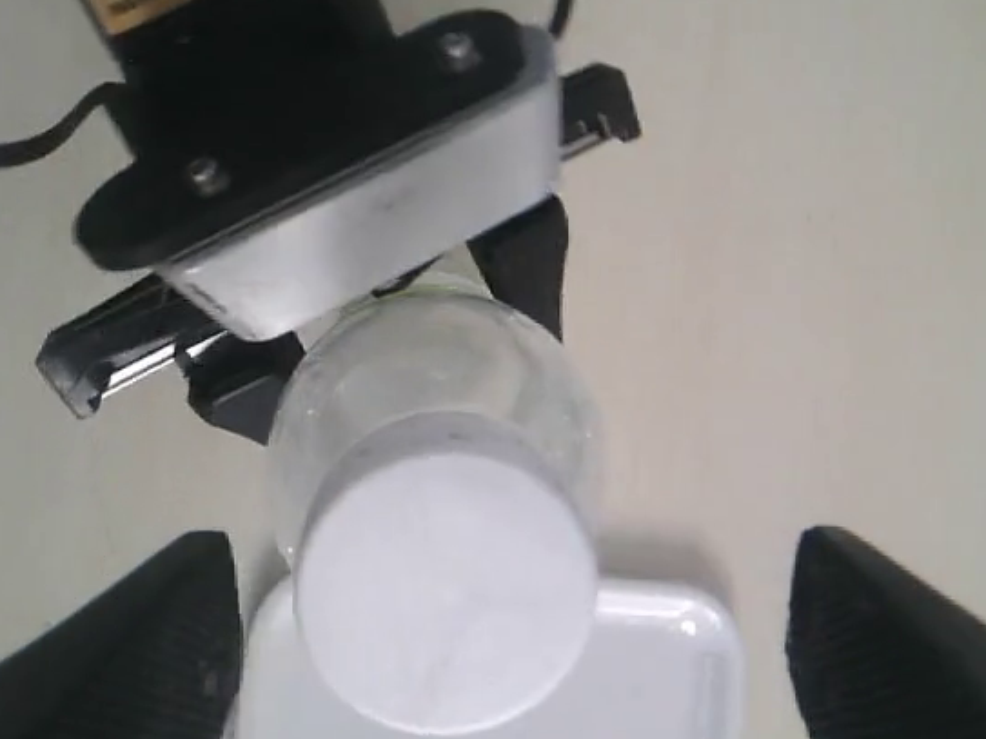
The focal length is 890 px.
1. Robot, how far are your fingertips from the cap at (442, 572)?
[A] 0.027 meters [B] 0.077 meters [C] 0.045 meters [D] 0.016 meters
[D] 0.016 meters
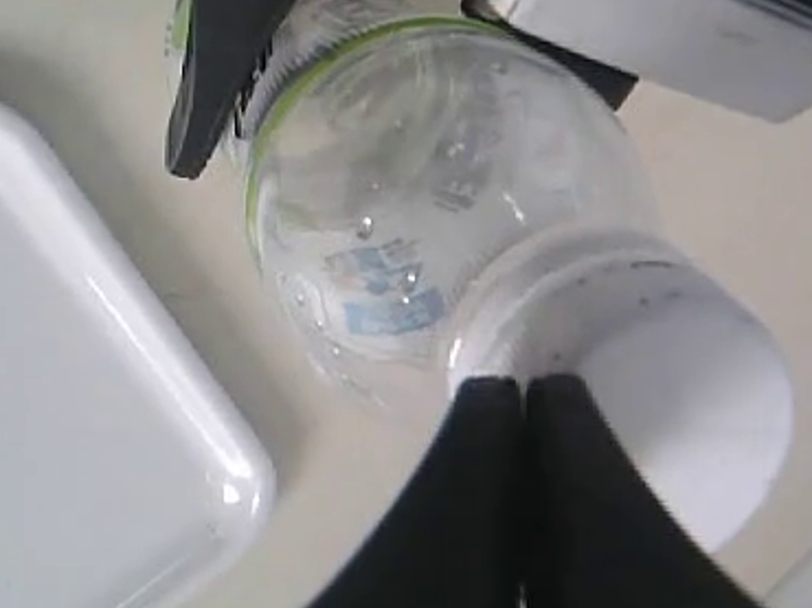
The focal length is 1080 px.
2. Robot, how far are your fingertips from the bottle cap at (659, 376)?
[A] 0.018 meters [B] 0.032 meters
[A] 0.018 meters
